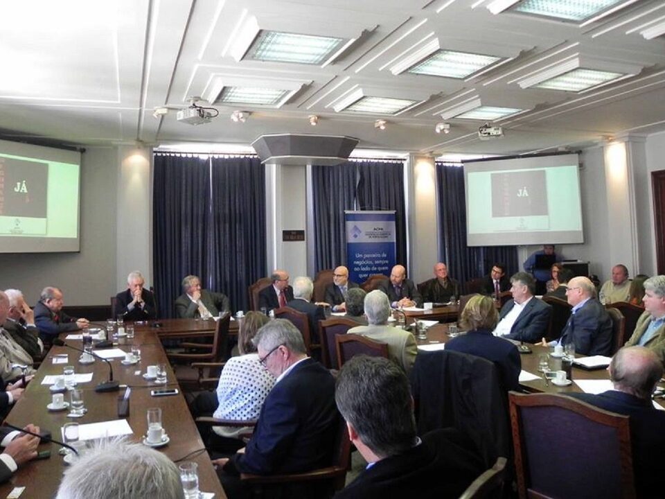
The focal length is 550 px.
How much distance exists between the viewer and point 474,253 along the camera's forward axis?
31.9 ft

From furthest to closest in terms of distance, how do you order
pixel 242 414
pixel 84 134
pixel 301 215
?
pixel 301 215, pixel 84 134, pixel 242 414

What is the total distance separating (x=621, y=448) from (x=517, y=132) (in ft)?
20.8

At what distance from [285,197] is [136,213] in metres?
2.09

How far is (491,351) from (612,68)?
327 centimetres

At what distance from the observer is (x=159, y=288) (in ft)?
25.9

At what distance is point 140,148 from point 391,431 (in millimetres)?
6866

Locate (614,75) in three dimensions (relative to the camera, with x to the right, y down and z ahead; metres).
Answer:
(2.61, -1.61, 5.07)

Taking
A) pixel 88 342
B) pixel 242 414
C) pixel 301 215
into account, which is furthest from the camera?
pixel 301 215

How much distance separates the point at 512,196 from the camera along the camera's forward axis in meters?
8.64

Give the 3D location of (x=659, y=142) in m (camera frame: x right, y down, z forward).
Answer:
(4.74, -1.55, 7.96)

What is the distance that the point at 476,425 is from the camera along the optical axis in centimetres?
270

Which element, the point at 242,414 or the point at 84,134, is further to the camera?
the point at 84,134

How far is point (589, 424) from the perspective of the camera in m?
1.91

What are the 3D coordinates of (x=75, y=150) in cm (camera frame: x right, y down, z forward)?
(-335, -130, 716)

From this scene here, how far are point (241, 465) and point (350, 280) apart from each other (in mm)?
6160

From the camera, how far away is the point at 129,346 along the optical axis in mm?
4496

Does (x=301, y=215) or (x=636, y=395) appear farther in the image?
(x=301, y=215)

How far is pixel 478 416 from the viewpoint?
2680 millimetres

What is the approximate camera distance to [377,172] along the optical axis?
9.09 metres

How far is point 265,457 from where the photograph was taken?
87.6 inches

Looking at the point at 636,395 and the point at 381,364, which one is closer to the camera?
the point at 381,364

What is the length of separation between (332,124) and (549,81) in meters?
2.57
